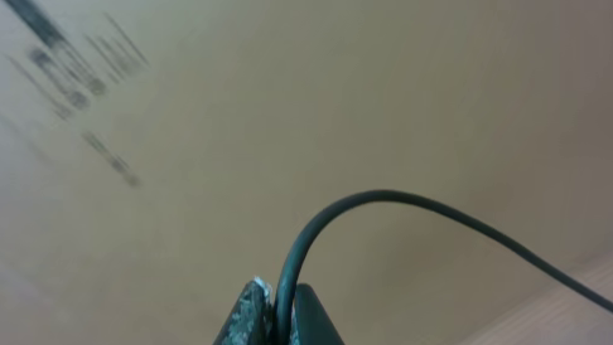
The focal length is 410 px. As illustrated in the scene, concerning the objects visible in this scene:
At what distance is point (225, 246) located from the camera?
0.504m

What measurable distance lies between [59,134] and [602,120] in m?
0.656

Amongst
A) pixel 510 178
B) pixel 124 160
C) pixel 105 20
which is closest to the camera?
pixel 105 20

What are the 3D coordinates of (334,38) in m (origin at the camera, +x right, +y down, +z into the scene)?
(0.029, -0.141, 0.424)

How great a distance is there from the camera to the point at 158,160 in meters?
0.441

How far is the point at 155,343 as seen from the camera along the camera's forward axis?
21.43 inches

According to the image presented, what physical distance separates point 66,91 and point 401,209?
40.9cm

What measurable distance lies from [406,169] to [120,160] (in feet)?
1.097

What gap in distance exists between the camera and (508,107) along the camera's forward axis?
1.661 feet

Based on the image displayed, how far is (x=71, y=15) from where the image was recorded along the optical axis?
36.3 cm

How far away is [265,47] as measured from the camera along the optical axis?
0.413 m

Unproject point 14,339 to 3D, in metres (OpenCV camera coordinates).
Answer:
(-0.362, 0.207, 0.497)

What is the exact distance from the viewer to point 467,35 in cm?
45.4

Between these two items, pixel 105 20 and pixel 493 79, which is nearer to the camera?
pixel 105 20

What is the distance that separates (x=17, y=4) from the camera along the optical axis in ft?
1.149

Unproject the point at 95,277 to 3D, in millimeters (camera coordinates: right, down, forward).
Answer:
(-254, 127, 485)

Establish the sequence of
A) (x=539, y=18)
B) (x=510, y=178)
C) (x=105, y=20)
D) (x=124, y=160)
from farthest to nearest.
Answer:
(x=510, y=178) > (x=539, y=18) > (x=124, y=160) > (x=105, y=20)

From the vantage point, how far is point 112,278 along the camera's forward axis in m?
0.491

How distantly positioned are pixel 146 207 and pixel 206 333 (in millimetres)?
206

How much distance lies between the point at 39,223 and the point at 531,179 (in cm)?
61.3

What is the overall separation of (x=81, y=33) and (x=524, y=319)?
0.705 metres

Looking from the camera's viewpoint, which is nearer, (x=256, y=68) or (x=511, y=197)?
(x=256, y=68)
